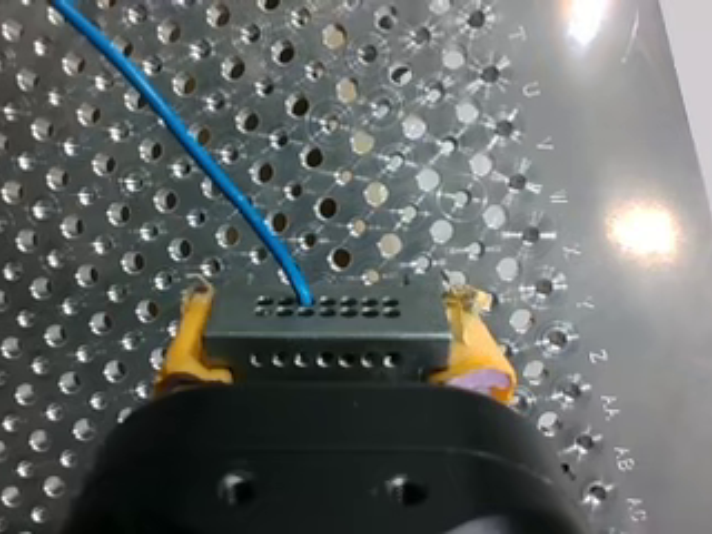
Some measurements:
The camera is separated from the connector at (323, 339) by 11.0 cm.
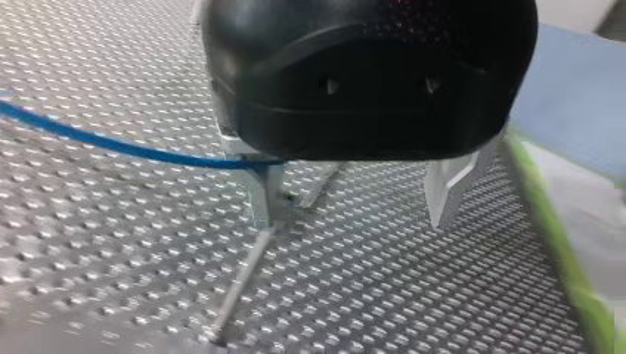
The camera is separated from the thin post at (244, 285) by 33.2 cm.
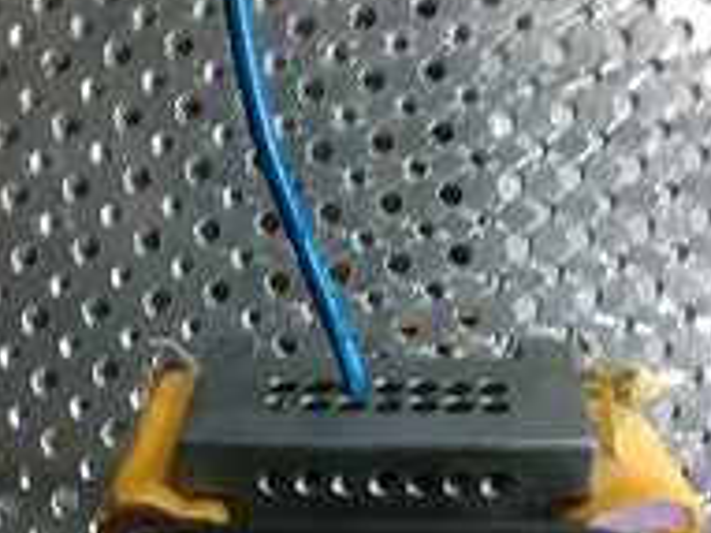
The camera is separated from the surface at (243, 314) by 36.7 cm.
